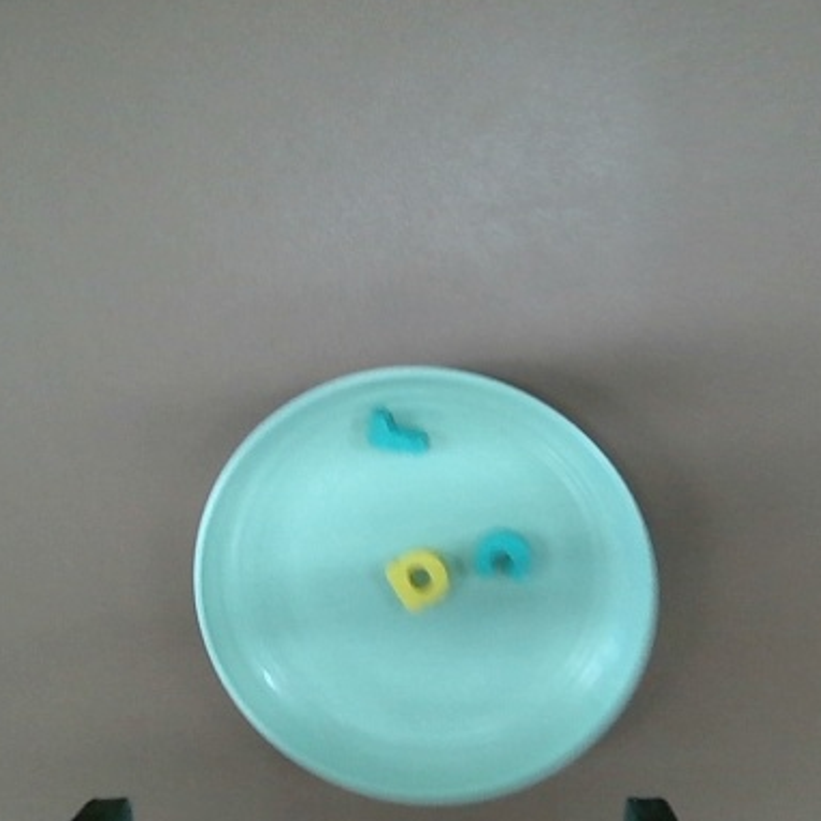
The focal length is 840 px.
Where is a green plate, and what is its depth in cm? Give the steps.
Pixel: (458, 701)
Opposite edges: (196, 585), (656, 585)
Size in the image = 656 - 196 = 460 px
Real size ~ 19.8 cm
Depth = focal length * real size / size in the image = 840 * 19.8 / 460 = 36.2 cm
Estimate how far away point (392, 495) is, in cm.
36.3
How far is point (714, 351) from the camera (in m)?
0.35
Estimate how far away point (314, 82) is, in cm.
33.3
